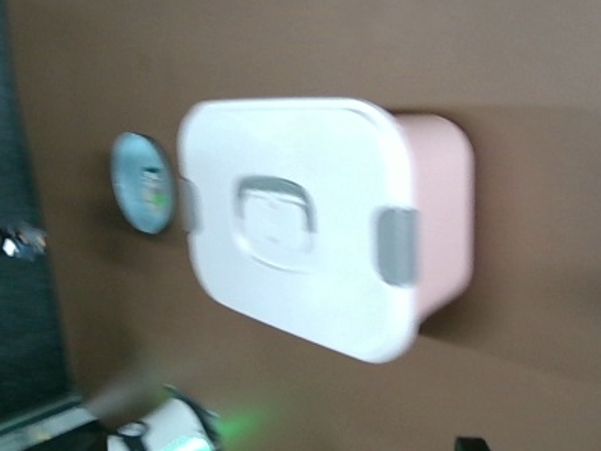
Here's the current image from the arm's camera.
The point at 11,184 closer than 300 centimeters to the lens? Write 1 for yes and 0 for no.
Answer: 1
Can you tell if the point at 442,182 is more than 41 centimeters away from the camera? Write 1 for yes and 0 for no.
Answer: 1
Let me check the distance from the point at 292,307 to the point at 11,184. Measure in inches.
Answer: 49.8 inches
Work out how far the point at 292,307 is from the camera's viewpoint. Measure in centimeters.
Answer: 60.3 centimeters
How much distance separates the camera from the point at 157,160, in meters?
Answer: 1.044 meters
